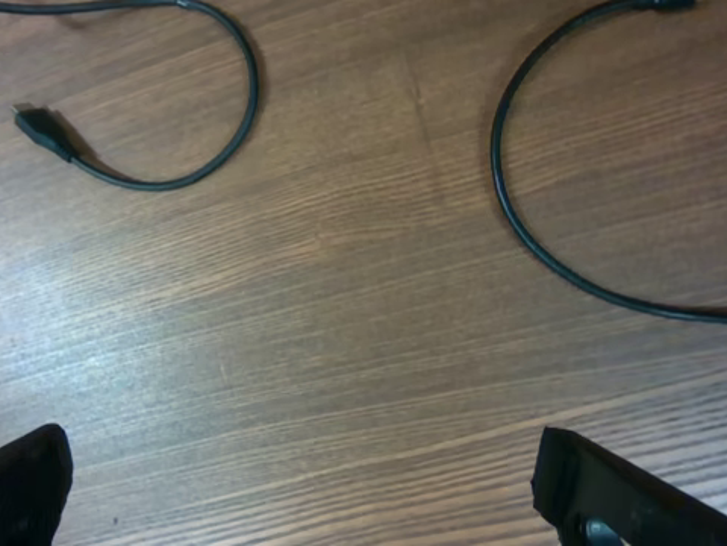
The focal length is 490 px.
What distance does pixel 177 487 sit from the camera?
0.285 metres

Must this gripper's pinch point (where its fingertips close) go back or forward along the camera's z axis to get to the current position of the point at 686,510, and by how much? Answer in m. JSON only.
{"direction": "back", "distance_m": 0.026}

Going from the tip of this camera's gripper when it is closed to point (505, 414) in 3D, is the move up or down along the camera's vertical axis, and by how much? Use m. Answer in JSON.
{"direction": "down", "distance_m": 0.043}

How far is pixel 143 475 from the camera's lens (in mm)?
287

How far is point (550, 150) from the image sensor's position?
11.25 inches

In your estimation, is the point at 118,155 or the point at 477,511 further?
the point at 118,155

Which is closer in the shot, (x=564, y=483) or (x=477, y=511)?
(x=564, y=483)

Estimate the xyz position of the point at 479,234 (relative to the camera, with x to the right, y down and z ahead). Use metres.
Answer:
(0.064, -0.022, 0.285)

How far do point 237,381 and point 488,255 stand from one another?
163mm

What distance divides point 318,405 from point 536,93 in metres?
0.217

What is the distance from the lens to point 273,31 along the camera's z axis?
0.297 m

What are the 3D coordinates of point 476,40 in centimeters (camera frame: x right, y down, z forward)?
(6.4, -13.5, 29.1)

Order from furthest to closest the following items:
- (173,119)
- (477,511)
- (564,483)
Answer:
(173,119)
(477,511)
(564,483)

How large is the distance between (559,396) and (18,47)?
404 millimetres

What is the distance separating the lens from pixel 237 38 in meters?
0.294

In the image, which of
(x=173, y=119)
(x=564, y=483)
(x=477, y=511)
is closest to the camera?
(x=564, y=483)

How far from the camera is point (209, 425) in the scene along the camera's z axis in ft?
0.940

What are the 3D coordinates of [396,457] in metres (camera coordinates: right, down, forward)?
(0.018, 0.104, 0.280)

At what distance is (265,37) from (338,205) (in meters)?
0.116

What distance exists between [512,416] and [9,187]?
13.56 inches

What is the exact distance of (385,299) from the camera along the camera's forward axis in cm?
28.6

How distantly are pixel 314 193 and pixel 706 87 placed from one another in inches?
8.65

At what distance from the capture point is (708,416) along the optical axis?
0.274m

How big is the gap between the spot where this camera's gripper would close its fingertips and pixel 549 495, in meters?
0.046

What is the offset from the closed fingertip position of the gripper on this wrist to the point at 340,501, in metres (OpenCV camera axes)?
(-0.003, 0.096, 0.186)

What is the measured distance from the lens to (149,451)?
28.7 cm
